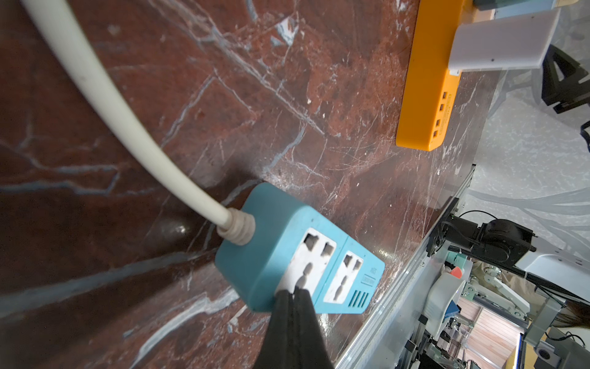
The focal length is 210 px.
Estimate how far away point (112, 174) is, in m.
0.067
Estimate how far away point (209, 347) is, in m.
0.115
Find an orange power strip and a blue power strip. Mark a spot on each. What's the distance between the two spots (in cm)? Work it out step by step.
Orange power strip: pixel (431, 82), depth ≈ 17.4 cm
Blue power strip: pixel (296, 237), depth ≈ 9.0 cm
Difference across the image ≈ 15.4 cm
Depth difference = 17.4 - 9.0 = 8.4 cm
Straight-line distance = sqrt(difference across the image^2 + depth difference^2) = sqrt(15.4^2 + 8.4^2) = 17.5 cm
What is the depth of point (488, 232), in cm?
45.9
